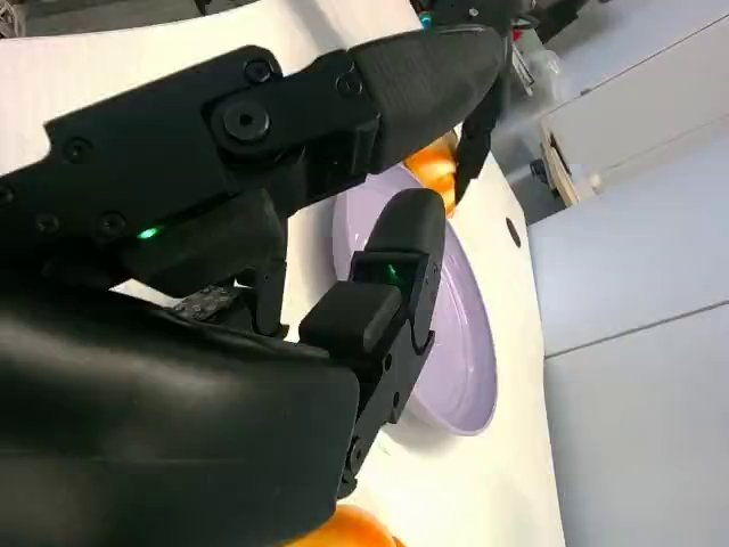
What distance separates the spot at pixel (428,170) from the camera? around 41.7 centimeters
